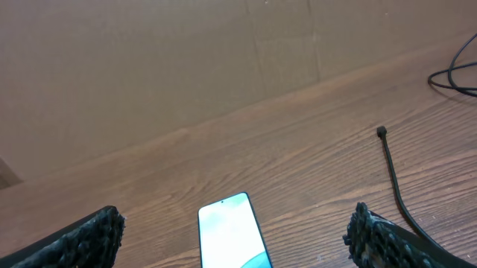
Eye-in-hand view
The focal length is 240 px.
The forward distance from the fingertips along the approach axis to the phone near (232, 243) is 12.6 cm.
